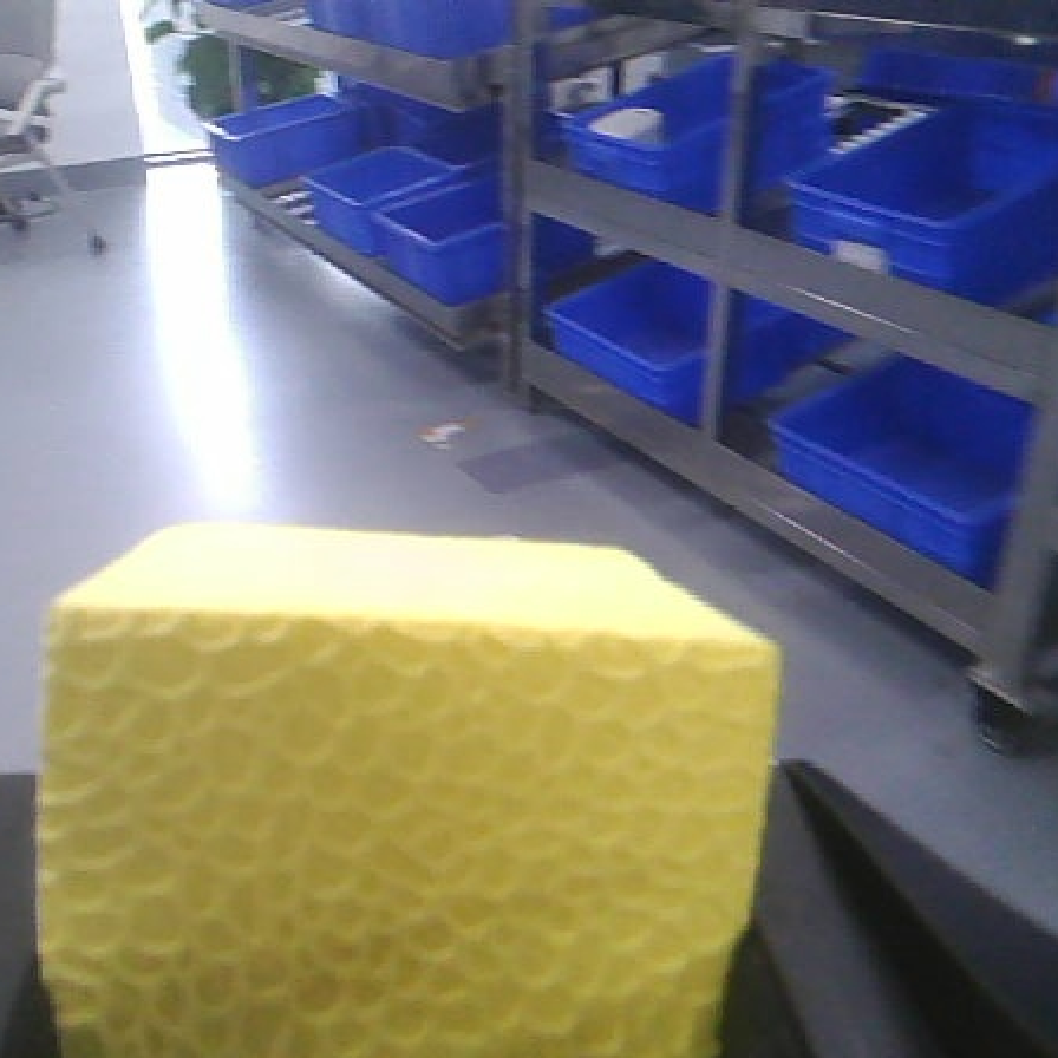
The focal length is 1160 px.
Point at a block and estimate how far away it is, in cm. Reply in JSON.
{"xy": [400, 830], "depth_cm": 8.3}
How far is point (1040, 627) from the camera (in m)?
1.57
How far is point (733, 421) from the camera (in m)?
2.15
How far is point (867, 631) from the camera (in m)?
1.88
